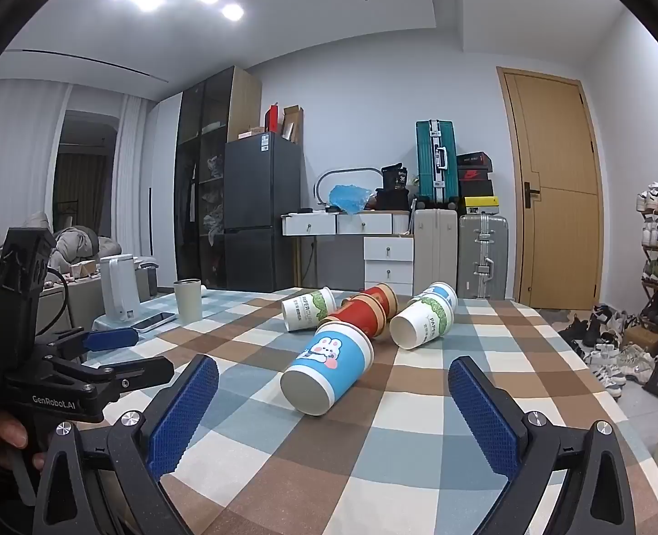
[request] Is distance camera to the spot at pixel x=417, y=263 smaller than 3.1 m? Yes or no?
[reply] yes
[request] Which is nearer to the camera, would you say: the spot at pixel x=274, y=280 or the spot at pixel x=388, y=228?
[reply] The spot at pixel x=388, y=228 is nearer.
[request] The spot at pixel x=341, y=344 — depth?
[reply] It's roughly 0.28 m from the lens.
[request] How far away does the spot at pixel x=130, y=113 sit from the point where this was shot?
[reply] Close to 2.76 m.
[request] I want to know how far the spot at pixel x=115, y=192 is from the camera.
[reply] Maybe 2.89 m.
